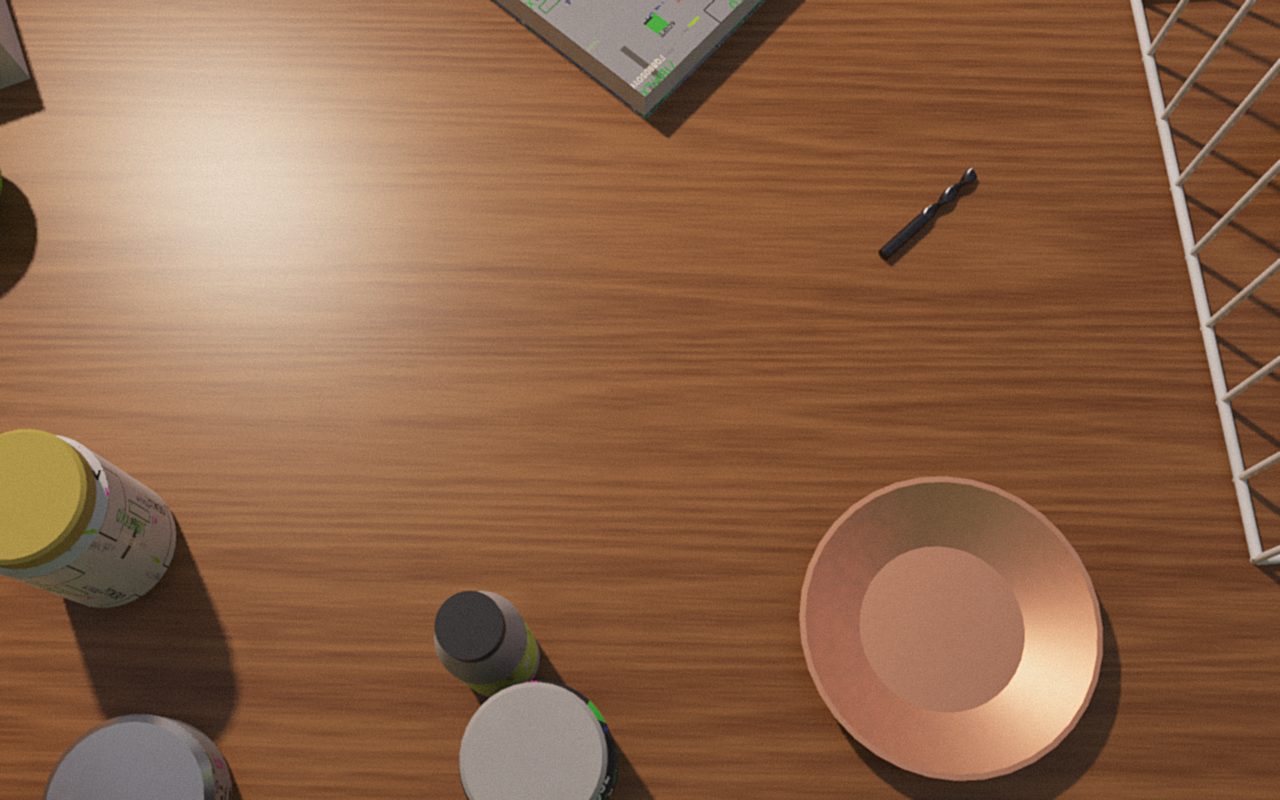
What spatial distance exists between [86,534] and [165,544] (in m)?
0.080

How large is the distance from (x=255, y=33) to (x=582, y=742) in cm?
50.4

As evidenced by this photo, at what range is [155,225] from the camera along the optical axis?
740 millimetres

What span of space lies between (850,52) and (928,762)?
42.7 centimetres

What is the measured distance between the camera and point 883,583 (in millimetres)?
668

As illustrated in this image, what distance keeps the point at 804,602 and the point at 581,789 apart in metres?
0.177

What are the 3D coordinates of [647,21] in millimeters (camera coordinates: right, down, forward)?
(5, -229, 753)

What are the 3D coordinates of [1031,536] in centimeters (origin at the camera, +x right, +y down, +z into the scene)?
(20.8, 7.3, 66.2)

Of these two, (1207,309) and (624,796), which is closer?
(624,796)

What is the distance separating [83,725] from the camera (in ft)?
2.131

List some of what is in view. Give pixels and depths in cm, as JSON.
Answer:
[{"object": "jar", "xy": [78, 522], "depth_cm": 56.9}, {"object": "bottle", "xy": [485, 641], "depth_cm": 54.0}]

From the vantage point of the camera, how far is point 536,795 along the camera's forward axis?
0.517 m

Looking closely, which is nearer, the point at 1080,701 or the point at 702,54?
the point at 1080,701

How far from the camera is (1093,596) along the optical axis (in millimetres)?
646

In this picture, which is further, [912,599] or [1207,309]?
[1207,309]

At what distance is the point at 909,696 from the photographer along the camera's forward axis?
64.9 centimetres

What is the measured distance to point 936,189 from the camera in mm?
746

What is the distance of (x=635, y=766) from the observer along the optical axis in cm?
64.2
